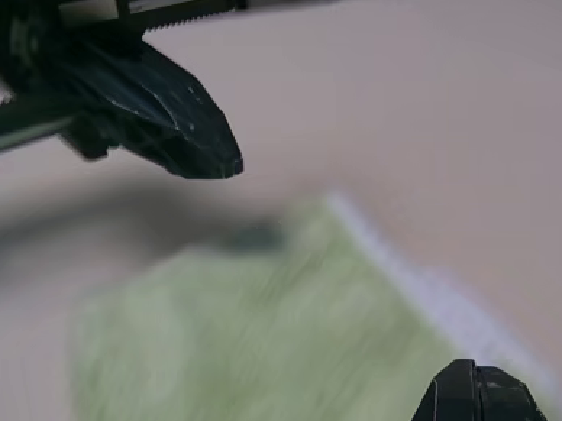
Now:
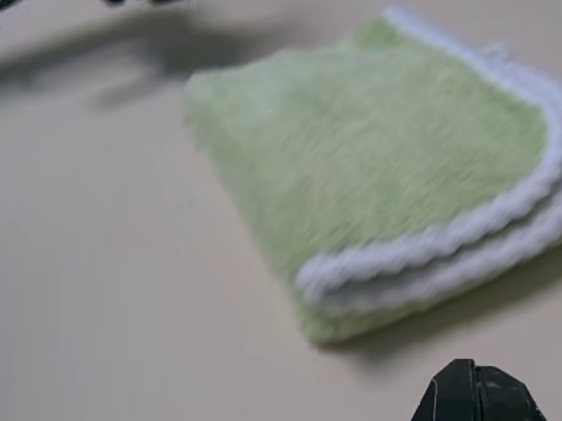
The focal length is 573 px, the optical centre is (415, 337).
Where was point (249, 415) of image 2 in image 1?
out of view
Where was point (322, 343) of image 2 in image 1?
out of view
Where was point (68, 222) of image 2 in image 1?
out of view
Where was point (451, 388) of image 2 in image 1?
on the gripper
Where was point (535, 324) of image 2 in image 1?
out of view
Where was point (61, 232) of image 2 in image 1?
out of view
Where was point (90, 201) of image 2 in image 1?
out of view
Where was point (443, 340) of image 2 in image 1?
out of view
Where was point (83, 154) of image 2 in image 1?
out of view
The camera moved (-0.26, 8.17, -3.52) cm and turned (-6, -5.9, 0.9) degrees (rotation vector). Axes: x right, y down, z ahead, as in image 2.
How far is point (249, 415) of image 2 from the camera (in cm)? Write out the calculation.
Same point in image 1: out of view, so can't triangulate
Estimated depth ≈ 17.1 cm
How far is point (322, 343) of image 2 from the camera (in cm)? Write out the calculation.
Same point in image 1: out of view, so can't triangulate
Estimated depth ≈ 18.8 cm
